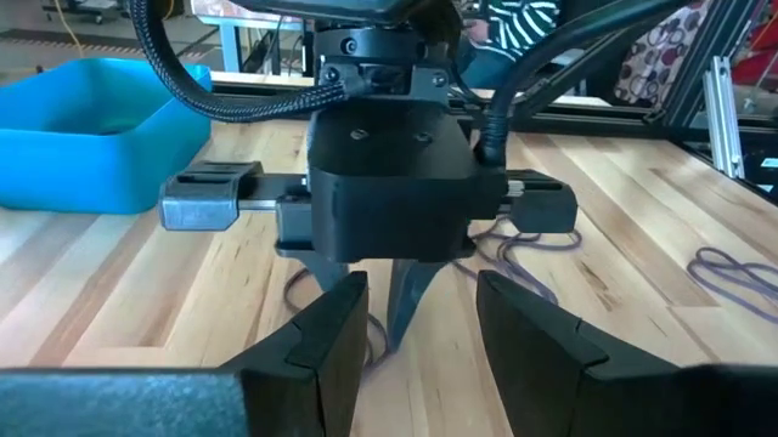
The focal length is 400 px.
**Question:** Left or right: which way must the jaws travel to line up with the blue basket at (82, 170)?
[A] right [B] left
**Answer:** [B]

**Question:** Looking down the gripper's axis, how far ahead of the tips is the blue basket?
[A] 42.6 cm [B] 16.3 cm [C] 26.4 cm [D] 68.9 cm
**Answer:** [B]

